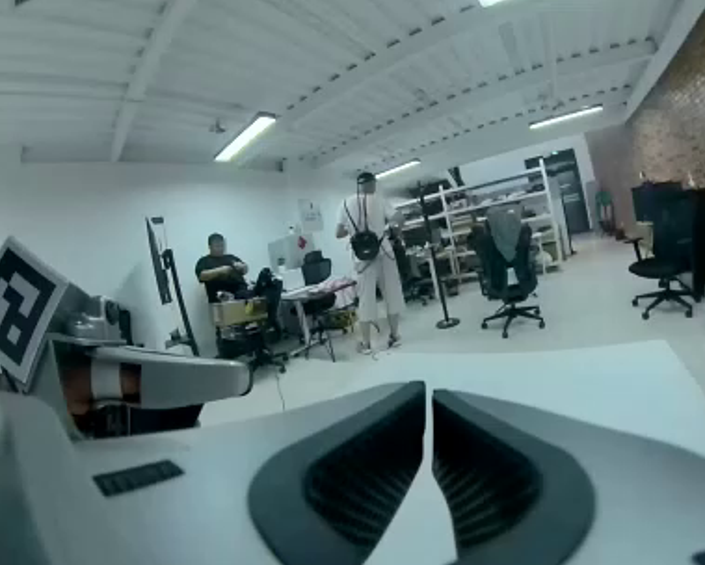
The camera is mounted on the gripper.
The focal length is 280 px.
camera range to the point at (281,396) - 8.2ft
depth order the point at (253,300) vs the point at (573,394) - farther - the point at (253,300)
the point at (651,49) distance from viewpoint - 4.1ft
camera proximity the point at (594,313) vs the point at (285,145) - the point at (594,313)
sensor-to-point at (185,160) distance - 12.0ft
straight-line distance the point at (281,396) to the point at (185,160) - 11.2ft
